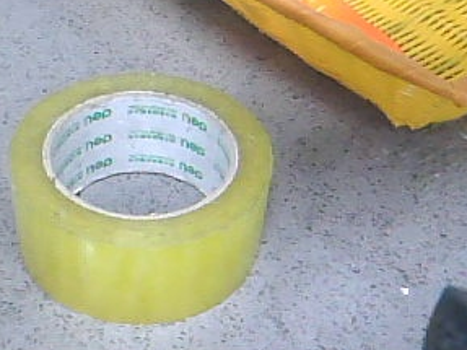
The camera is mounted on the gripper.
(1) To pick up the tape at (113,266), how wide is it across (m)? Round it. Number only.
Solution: 0.10
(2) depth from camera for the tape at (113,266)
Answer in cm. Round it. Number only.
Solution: 31
